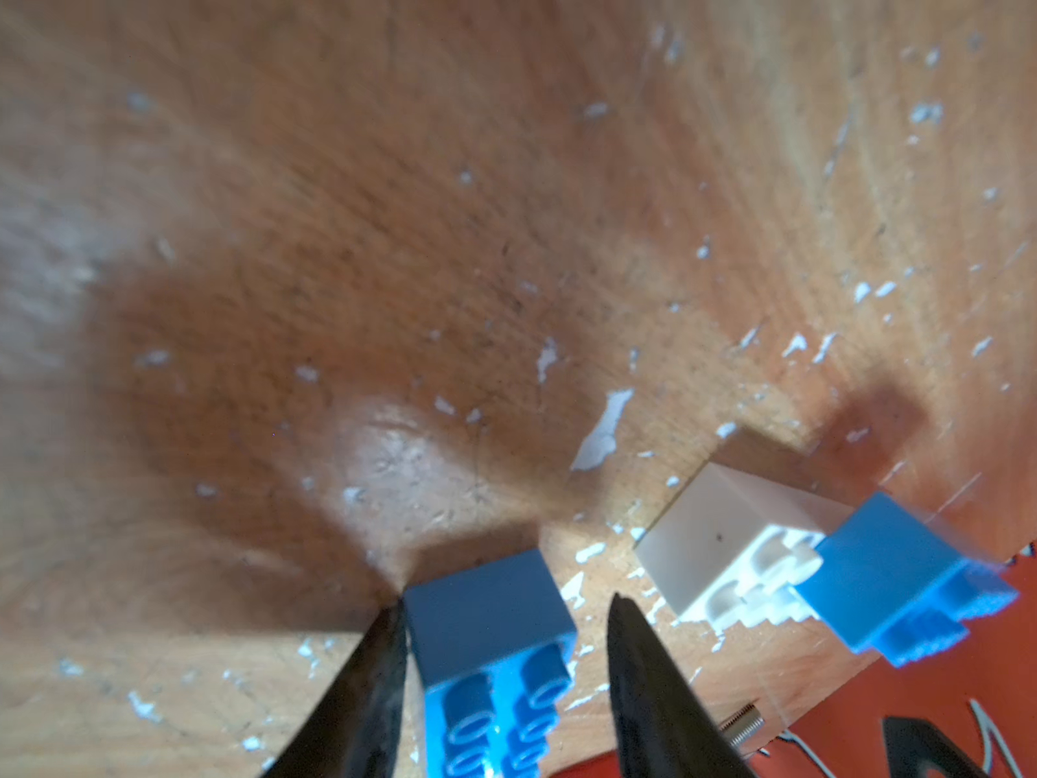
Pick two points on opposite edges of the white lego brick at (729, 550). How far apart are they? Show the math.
Real size ≈ 4.1 cm
Endpoints: (655, 524), (807, 578)
Size in the image = √((807 - 655)² + (578 - 524)²) = 161 px
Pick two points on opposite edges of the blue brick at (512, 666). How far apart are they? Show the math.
Real size ≈ 2.9 cm
Endpoints: (422, 679), (568, 659)
Size in the image = √((568 - 422)² + (679 - 659)²) = 147 px
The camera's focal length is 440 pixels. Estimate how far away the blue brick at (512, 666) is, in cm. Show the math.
Distance = focal length · real size / size in the image = 440 · 2.9 / 147 = 8.7 cm
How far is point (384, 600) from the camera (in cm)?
9.0
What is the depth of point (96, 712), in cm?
7.6
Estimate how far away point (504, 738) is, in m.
0.099
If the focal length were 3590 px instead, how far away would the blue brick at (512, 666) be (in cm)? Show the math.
Distance = focal length · real size / size in the image = 3590 · 2.9 / 147 = 70.8 cm
